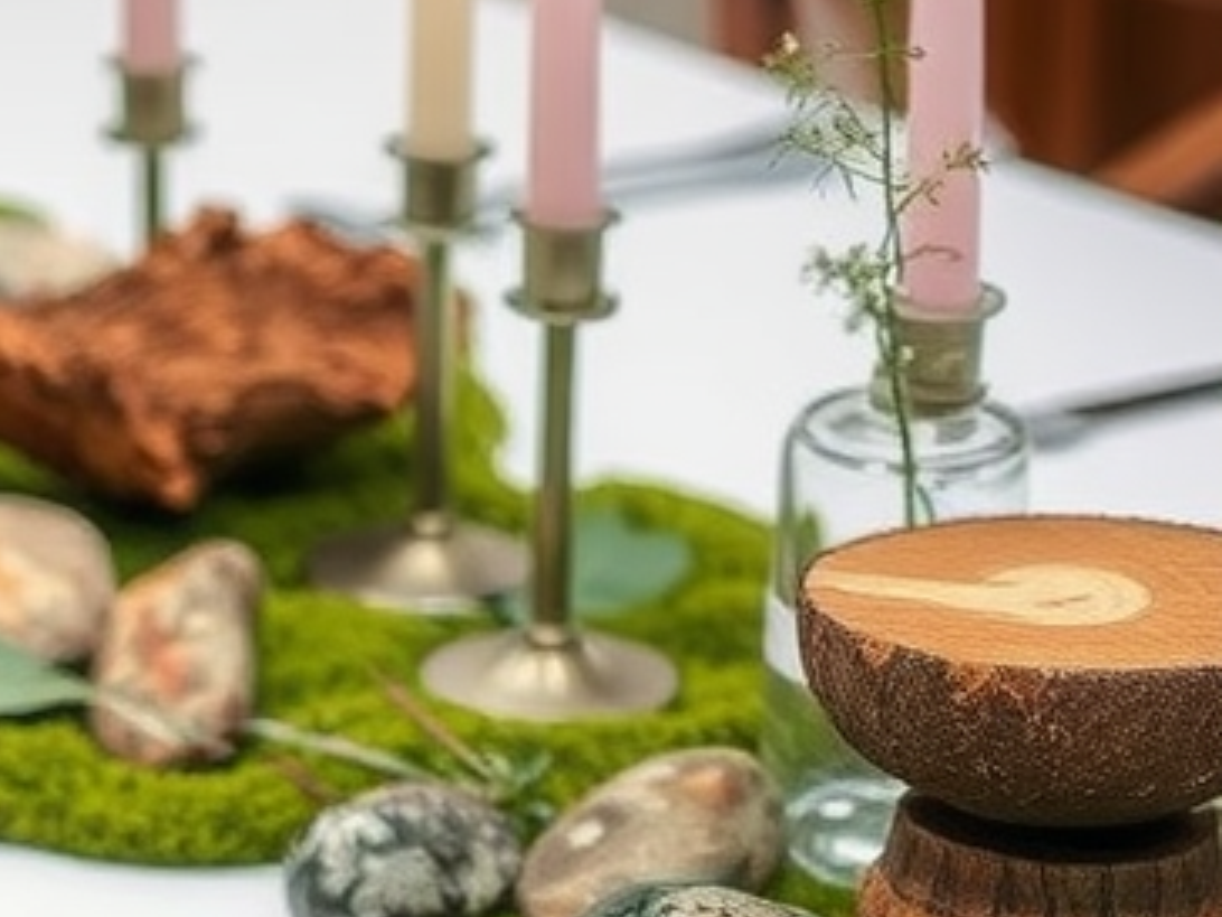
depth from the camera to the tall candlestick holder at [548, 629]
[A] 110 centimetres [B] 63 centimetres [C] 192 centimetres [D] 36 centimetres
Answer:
[C] 192 centimetres
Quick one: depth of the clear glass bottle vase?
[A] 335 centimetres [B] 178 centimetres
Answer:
[B] 178 centimetres
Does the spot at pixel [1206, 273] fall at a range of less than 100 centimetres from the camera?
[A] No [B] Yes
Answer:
[A] No
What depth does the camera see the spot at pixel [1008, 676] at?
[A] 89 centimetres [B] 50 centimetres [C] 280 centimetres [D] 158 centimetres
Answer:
[D] 158 centimetres
